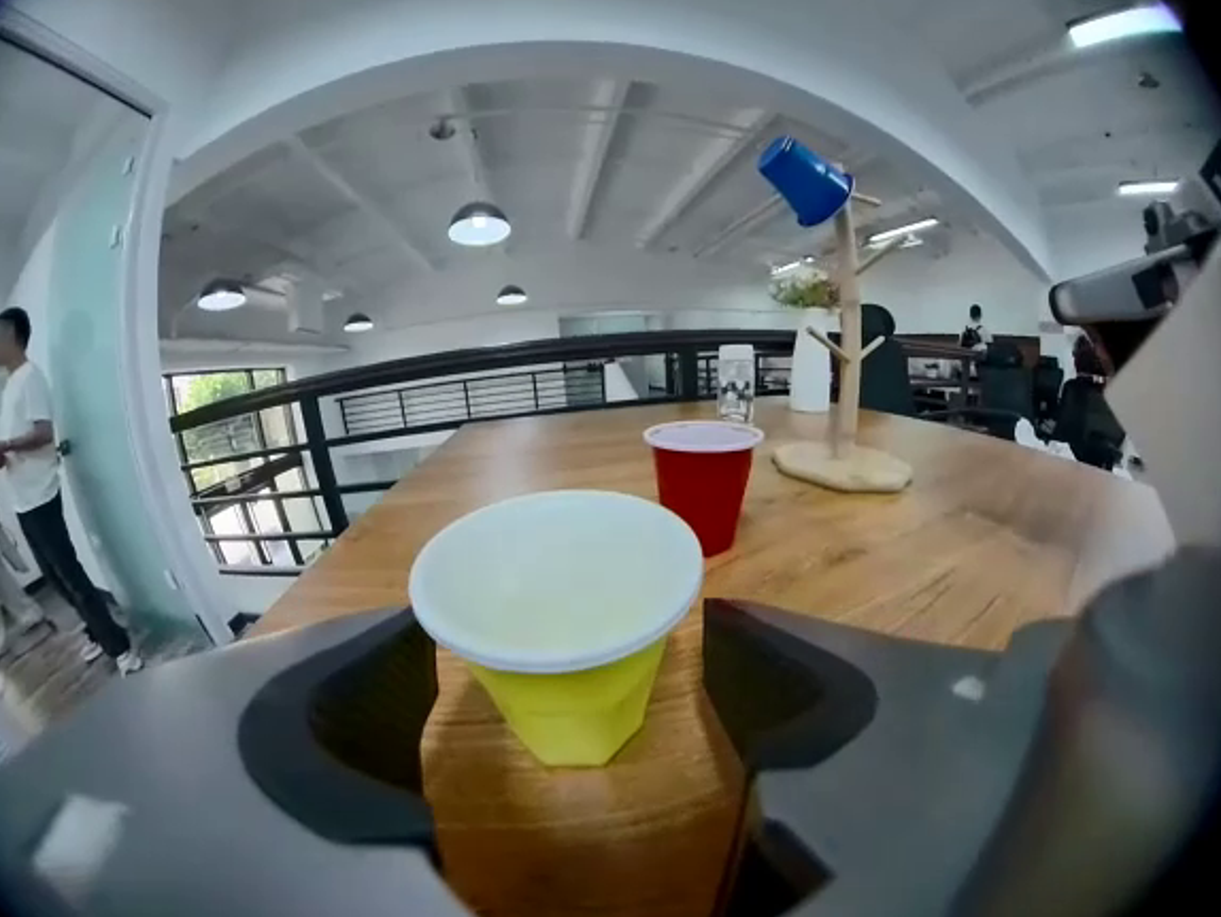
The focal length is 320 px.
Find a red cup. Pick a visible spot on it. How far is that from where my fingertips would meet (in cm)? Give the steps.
Where the fingertips would meet: pixel (596, 598), depth: about 11.0 cm
Red cup: pixel (705, 460), depth: about 16.3 cm
Forward = object depth - fingertip depth = 16.3 - 11.0 = 5.3 cm
Right of the fingertips: about 6.2 cm
Down from the fingertips: about -4.9 cm
Straight-line distance = sqrt(forward^2 + right^2 + down^2) = sqrt(5.3^2 + 6.2^2 + (-4.9)^2) = 9.5 cm
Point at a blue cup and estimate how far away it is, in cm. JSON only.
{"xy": [805, 194], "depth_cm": 20.8}
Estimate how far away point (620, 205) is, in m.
4.429
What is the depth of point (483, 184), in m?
3.079
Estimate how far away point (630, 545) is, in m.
0.098
